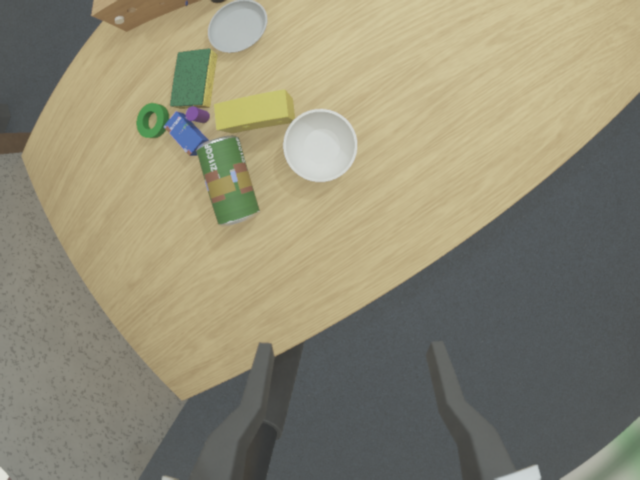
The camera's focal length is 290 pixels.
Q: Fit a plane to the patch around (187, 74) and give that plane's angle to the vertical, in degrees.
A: roughly 90°
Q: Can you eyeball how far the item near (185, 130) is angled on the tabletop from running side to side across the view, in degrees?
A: roughly 47°
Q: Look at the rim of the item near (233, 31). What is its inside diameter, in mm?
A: roughly 94 millimeters
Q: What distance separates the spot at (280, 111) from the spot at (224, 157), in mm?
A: roughly 97 millimeters
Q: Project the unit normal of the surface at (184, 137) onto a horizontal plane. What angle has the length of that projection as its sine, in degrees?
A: roughly 0°
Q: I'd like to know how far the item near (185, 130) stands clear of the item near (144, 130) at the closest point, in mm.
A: roughly 10 millimeters
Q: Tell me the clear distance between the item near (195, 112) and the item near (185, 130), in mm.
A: roughly 9 millimeters
